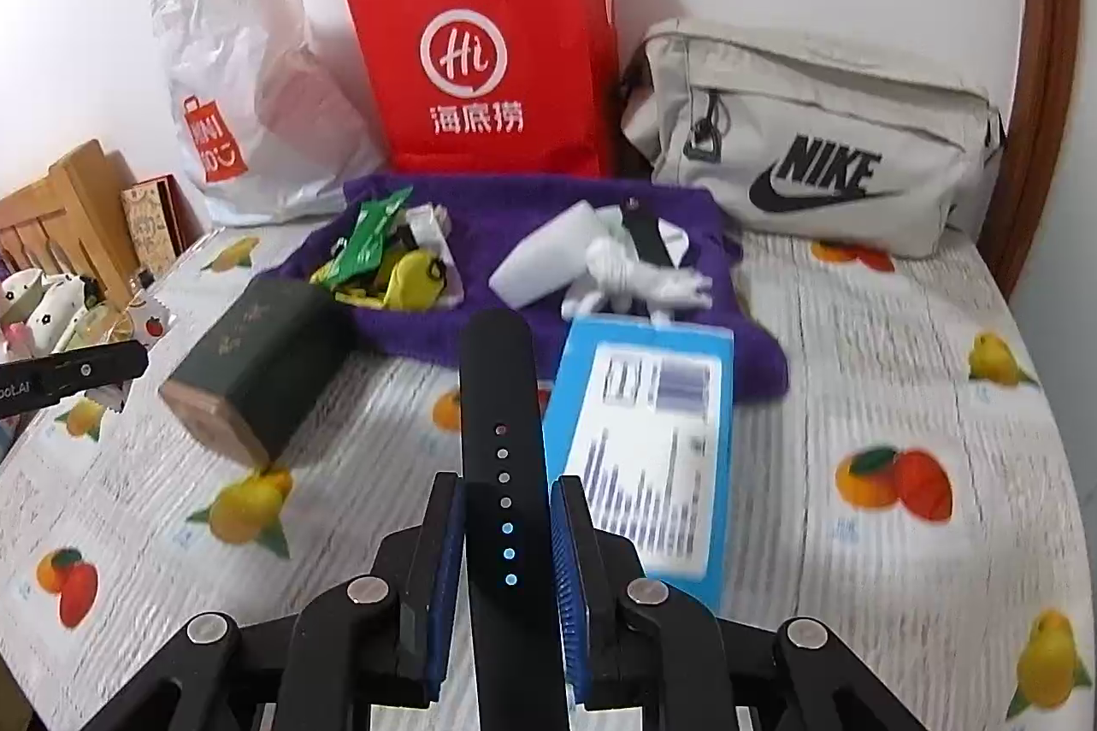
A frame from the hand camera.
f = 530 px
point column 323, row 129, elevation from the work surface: 0.104 meters
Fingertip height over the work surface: 0.131 meters
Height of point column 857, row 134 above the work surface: 0.107 meters
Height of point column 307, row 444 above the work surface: 0.000 meters
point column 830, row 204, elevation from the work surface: 0.045 meters
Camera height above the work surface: 0.246 meters
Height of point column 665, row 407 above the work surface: 0.059 meters
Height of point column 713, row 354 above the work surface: 0.060 meters
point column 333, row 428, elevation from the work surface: 0.000 meters
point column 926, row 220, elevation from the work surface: 0.044 meters
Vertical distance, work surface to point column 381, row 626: 0.168 meters
